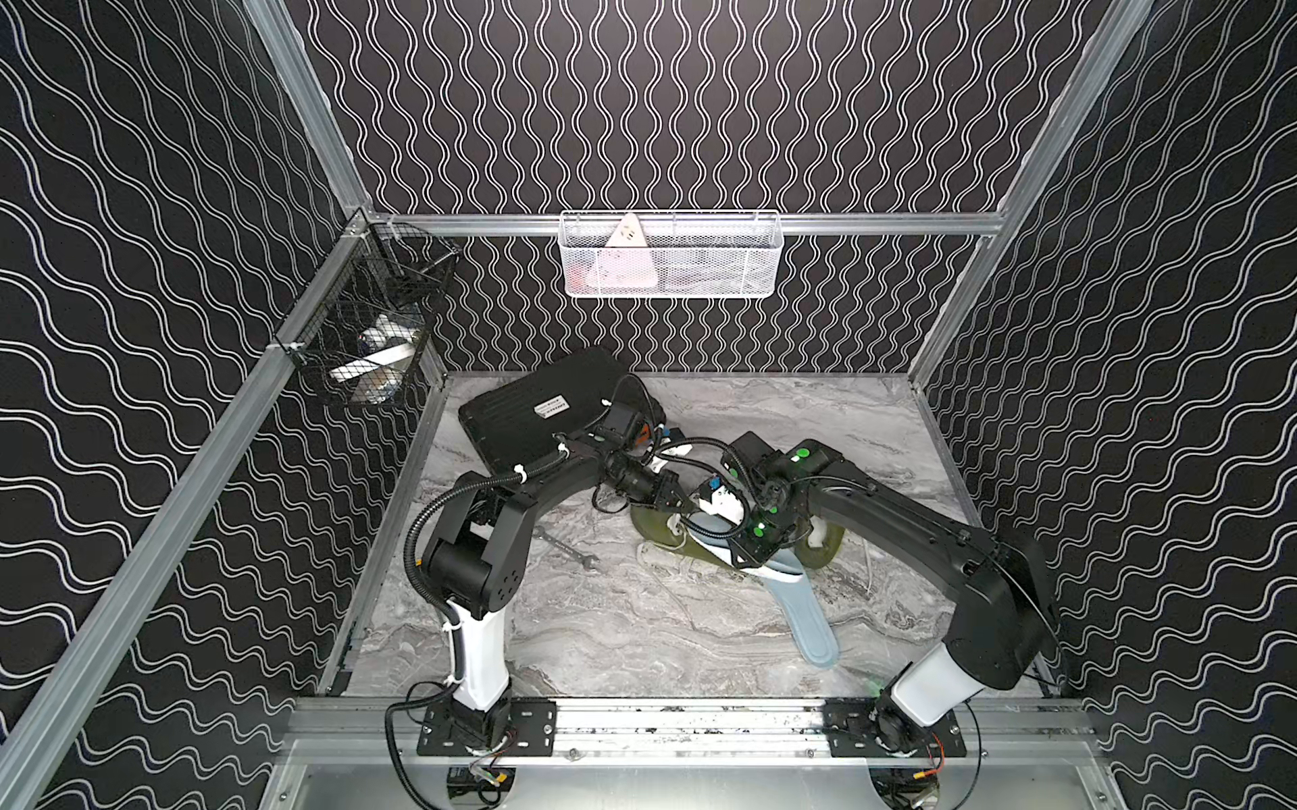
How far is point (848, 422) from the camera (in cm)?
115.7
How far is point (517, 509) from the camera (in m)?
0.515
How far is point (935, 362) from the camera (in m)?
1.199
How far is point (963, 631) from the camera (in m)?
0.466
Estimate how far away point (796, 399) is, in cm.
119.1
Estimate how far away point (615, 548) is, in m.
0.949
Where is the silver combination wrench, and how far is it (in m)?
(590, 560), 0.931 m
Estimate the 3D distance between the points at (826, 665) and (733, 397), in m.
0.599
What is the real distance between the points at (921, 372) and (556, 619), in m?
1.013
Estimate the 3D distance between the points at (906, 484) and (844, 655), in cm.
39.3
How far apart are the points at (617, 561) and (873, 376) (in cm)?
77.8
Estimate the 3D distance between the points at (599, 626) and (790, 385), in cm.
70.8
